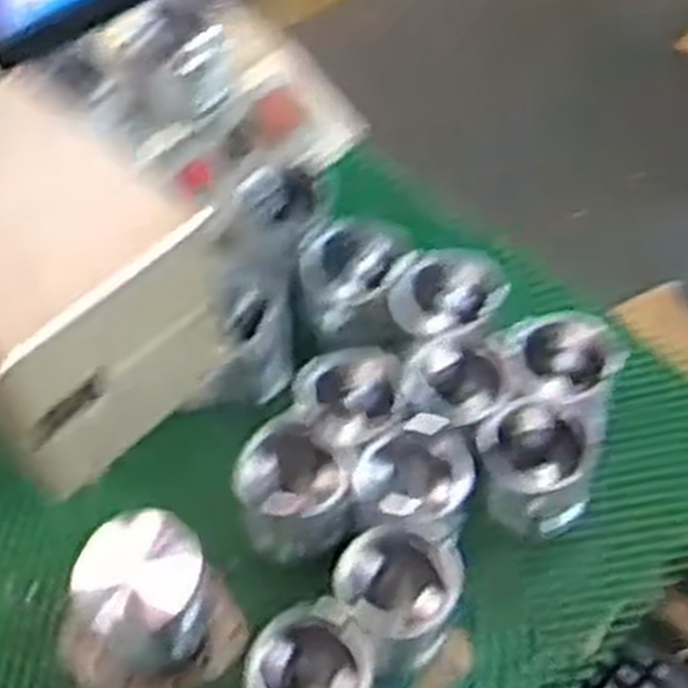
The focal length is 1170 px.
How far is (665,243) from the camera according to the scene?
193.2cm

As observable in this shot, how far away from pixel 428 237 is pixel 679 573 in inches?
13.70

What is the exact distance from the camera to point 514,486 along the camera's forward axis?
0.813 metres

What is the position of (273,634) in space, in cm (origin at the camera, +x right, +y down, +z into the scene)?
(-4.5, 18.3, 71.9)

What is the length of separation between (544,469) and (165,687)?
30.4 cm

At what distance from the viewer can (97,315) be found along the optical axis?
44.6cm

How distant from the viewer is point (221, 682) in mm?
759

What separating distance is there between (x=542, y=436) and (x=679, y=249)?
1.149m

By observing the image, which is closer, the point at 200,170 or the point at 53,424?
the point at 53,424

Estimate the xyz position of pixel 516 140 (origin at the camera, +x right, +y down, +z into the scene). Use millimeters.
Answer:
(265, -310, 1892)

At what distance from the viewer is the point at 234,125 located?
3.434 ft

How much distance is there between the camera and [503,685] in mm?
785

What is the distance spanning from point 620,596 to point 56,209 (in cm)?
55.7

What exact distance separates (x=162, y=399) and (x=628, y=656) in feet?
1.690

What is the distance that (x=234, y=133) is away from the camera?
3.435 feet

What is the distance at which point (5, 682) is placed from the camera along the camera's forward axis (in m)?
0.755

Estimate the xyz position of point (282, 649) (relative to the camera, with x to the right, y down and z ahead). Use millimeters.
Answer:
(-38, 191, 712)

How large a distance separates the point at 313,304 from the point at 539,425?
207 millimetres

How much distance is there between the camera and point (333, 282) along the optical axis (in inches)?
36.62
